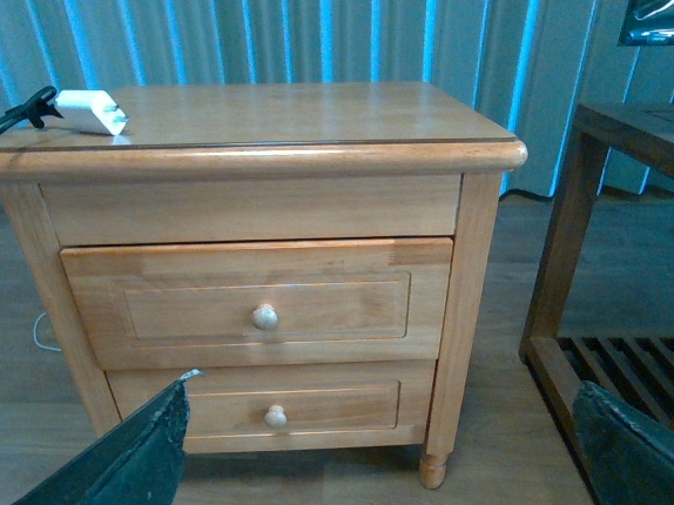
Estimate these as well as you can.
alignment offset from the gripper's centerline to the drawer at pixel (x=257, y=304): 8.5cm to the left, then 18.3cm down
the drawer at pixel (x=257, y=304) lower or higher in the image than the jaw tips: higher
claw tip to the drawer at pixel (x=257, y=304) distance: 38.3cm
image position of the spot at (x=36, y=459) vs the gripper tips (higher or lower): lower
